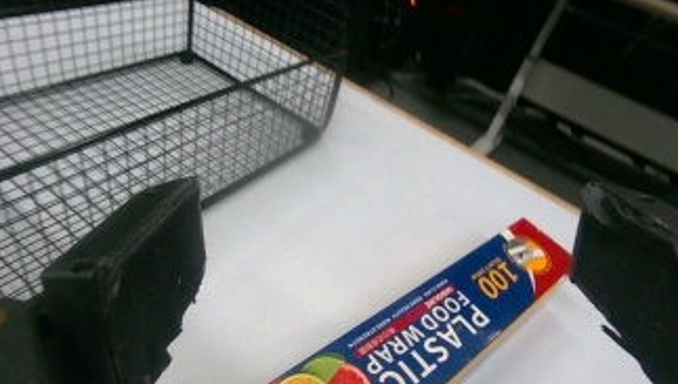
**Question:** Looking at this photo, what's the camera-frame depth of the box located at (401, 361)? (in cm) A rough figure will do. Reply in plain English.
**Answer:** Judging by eye, the box located at (401, 361) is 24cm from the camera.

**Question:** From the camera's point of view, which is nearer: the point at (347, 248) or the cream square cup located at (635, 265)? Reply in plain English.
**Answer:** This image doesn't seem to have a cream square cup in it.

